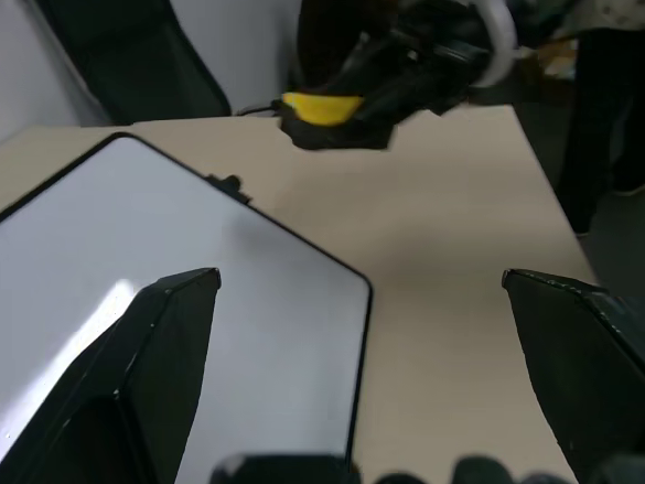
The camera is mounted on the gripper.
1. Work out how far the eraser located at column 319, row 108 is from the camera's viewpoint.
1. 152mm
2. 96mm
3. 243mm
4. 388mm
3
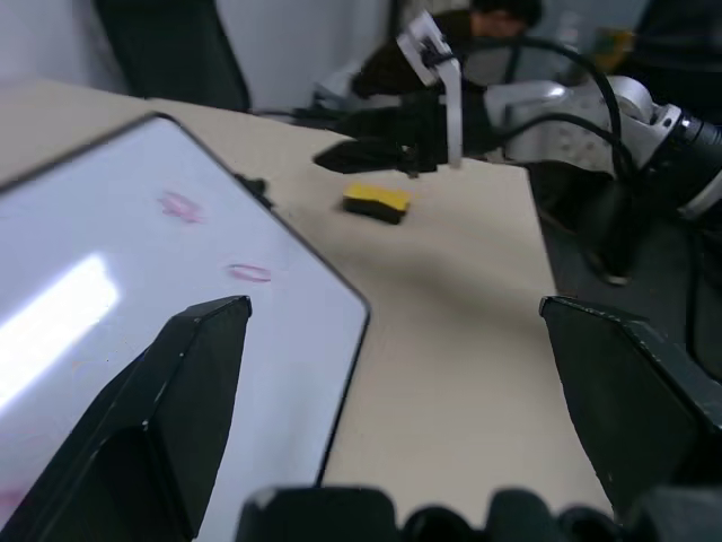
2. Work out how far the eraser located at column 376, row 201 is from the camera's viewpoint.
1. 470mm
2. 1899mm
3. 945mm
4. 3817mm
1
